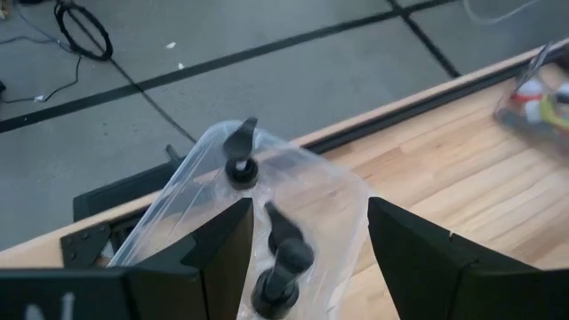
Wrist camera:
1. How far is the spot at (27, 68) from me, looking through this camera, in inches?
60.0
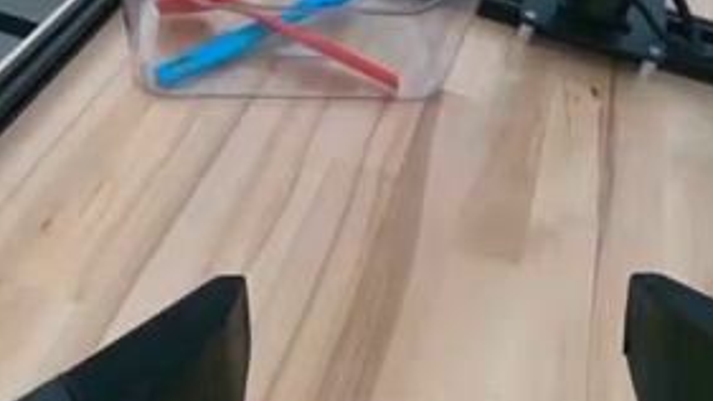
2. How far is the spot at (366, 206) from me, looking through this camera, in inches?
20.9
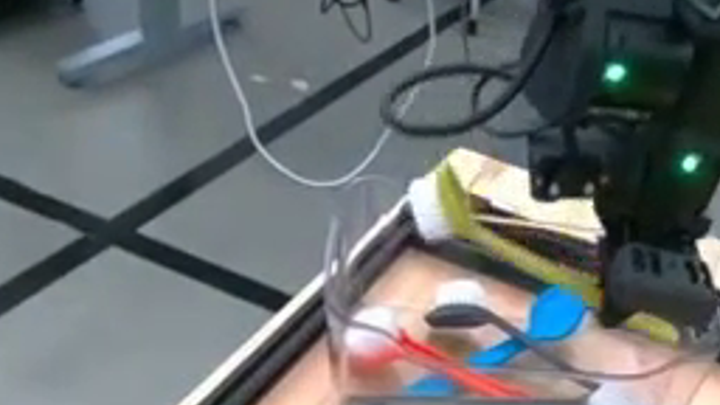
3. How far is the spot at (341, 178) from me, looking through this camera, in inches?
99.2
